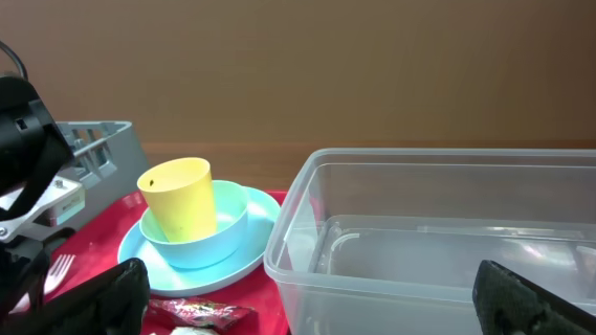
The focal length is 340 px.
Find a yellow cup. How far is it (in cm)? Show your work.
Location: (175, 183)
Edges: (149, 204), (212, 196)
Apparent size = √((212 − 149)² + (204 − 196)²) = 64 px
Physical size ≈ 6.2 cm
Distance = focal length × physical size / apparent size = 340 × 6.2 / 64 = 32.9 cm
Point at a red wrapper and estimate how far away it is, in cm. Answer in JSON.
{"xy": [194, 312], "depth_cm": 28.9}
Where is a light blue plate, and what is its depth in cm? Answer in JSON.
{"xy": [175, 282], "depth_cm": 32.9}
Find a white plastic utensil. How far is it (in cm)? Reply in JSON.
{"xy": [59, 268], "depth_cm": 37.0}
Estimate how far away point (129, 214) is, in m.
0.46
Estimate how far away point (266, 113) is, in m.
0.65
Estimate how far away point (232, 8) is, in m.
0.57
